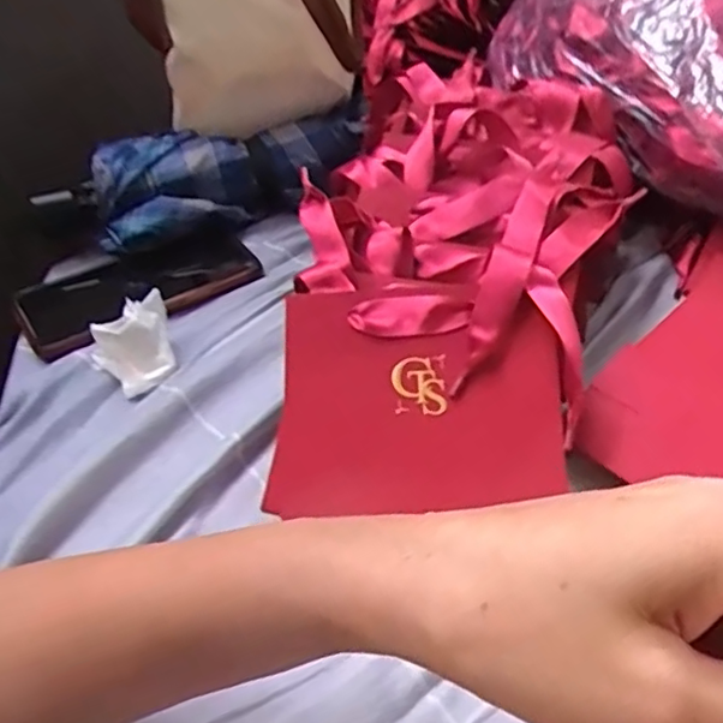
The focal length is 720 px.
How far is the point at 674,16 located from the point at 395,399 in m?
0.32

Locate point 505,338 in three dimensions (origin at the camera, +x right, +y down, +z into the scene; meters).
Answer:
(0.073, -0.012, 0.363)

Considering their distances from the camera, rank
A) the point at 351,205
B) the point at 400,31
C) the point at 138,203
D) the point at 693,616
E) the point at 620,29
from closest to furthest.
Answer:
the point at 693,616 < the point at 351,205 < the point at 620,29 < the point at 138,203 < the point at 400,31

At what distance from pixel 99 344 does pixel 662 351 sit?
13.28 inches

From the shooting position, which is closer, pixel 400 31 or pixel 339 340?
pixel 339 340

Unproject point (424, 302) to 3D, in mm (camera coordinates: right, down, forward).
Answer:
(33, -31, 376)

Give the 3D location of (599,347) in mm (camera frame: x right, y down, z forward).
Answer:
(153, -9, 459)

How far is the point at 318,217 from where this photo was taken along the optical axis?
414mm

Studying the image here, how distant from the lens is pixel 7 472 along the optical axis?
401mm

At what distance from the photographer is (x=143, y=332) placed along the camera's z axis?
439 mm

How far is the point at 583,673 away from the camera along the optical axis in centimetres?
14.7

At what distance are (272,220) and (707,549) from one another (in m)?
0.48

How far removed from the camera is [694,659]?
15.1 centimetres

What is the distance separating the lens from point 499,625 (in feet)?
0.49

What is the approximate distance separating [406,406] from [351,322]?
0.174 ft

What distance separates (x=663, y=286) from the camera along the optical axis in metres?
0.51

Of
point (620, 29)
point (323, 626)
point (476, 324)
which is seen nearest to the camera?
point (323, 626)

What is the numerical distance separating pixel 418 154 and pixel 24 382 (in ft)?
0.93

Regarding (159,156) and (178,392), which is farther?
(159,156)

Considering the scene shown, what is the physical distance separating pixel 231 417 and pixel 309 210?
0.13 metres

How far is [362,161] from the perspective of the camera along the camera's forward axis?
473mm

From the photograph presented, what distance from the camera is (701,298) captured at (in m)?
0.45

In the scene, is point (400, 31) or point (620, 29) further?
point (400, 31)
